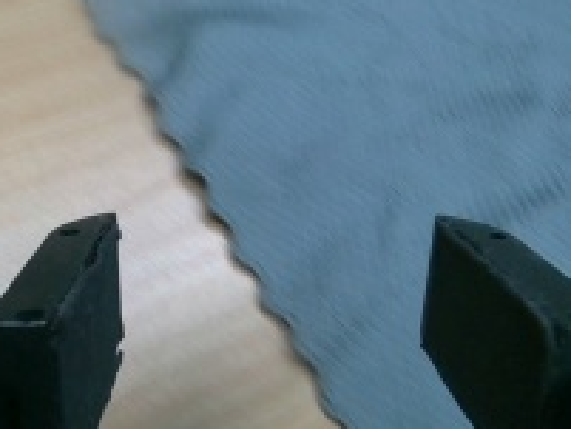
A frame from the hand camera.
Input: What's farther from the viewpoint: the surface at [501, 188] or the surface at [265, 245]?
Output: the surface at [501, 188]
Input: Depth check: which is nearer the camera, the surface at [9, 313] or the surface at [288, 288]?
Output: the surface at [9, 313]
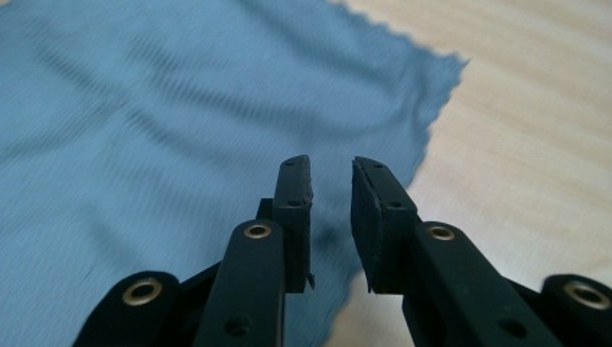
Input: What's farther from the viewpoint: the surface at [246, 26] or the surface at [272, 317]?
Output: the surface at [246, 26]
Input: Depth check: which is nearer the camera, the surface at [191, 100] or the surface at [537, 219]?
Output: the surface at [537, 219]
